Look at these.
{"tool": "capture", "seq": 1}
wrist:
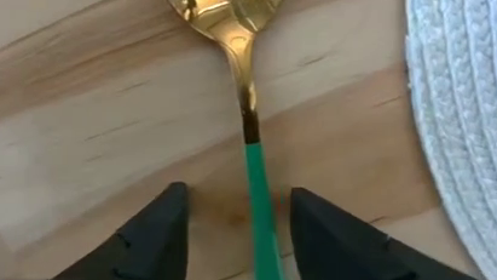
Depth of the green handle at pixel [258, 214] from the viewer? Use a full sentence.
From the look of it, the green handle at pixel [258, 214] is 10.5 cm from the camera.
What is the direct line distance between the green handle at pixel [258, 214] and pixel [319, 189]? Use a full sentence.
The distance of the green handle at pixel [258, 214] from pixel [319, 189] is about 1.7 cm.
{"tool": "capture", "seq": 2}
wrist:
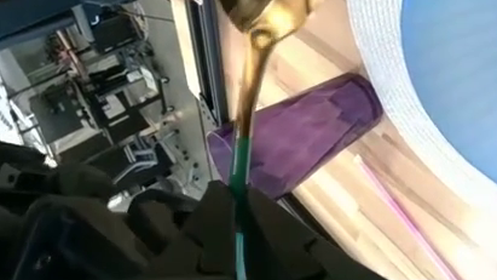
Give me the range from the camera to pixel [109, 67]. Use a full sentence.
From the look of it, pixel [109, 67] is 467.5 cm from the camera.
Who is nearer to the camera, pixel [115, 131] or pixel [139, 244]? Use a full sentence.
Comparing how far pixel [115, 131] and pixel [139, 244] are from the camera, the nearer is pixel [139, 244].
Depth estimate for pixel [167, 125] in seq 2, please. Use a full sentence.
From the lens, pixel [167, 125] in seq 2 is about 545.0 cm away.
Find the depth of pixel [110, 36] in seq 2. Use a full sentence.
The range from the camera to pixel [110, 36] in seq 2 is 435.1 cm.
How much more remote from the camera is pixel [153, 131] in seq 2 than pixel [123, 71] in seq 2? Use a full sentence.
Pixel [153, 131] in seq 2 is more remote from the camera than pixel [123, 71] in seq 2 by 72.3 cm.
